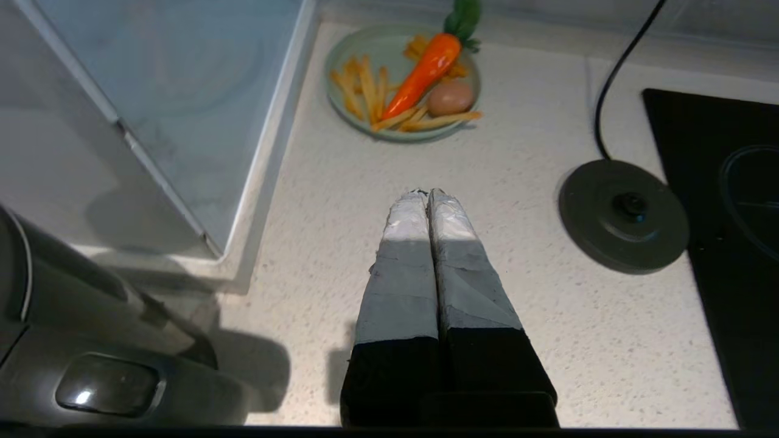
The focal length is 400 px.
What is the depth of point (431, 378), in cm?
7.4
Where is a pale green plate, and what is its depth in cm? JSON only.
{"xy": [380, 41], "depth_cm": 53.9}
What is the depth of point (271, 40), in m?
0.41
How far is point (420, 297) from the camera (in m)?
0.09
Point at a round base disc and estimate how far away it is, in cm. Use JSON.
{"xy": [623, 216], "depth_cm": 42.5}
